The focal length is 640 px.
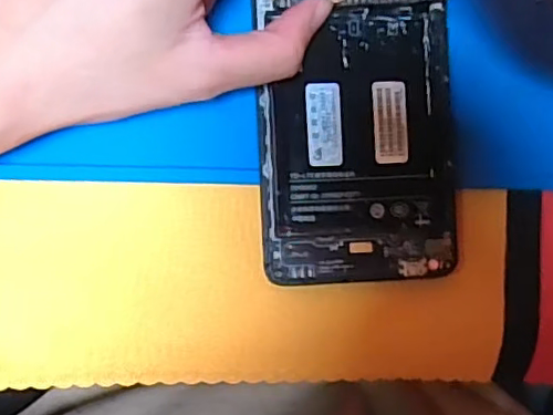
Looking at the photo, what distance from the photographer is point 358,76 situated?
9.61 inches

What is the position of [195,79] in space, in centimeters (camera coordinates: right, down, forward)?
(-2.7, -4.2, 21.6)

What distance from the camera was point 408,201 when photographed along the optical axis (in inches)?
9.61

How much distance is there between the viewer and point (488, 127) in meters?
0.252

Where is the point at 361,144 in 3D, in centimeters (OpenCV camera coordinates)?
(3.2, -2.4, 24.3)

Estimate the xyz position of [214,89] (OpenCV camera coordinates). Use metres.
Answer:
(-0.021, -0.040, 0.221)

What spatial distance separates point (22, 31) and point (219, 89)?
0.063m

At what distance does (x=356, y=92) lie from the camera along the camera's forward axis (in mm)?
244

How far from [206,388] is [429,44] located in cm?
21.8

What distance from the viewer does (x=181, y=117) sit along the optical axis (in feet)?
0.773

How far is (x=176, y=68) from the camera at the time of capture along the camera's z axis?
21.1cm

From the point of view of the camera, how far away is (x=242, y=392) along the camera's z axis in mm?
354

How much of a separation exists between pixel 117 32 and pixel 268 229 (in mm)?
86

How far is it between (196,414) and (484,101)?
0.215m

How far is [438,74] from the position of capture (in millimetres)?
247

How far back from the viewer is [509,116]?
25.2cm

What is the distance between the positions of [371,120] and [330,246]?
0.050 metres

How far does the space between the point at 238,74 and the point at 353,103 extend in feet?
0.159
